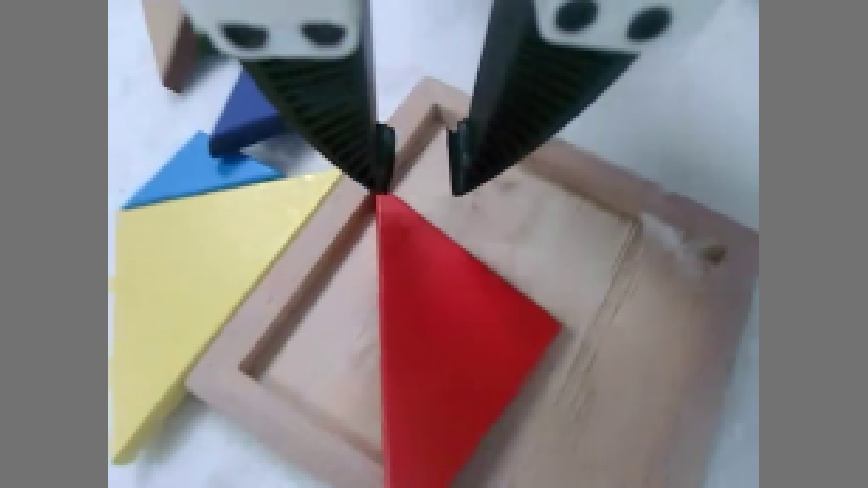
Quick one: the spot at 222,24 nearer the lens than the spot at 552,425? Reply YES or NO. YES
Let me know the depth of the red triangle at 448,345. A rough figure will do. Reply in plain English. Close to 13 cm.
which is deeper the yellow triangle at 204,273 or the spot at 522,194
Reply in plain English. The spot at 522,194 is farther.
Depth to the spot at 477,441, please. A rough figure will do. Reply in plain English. That's 12 cm.
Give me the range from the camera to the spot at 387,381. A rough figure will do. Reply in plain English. 12 cm or so.
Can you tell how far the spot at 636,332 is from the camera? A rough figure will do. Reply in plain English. I'd say 14 cm.
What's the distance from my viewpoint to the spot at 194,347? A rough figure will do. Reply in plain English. Depth: 12 cm.
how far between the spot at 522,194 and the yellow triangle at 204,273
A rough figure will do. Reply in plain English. I'd say 10 cm.
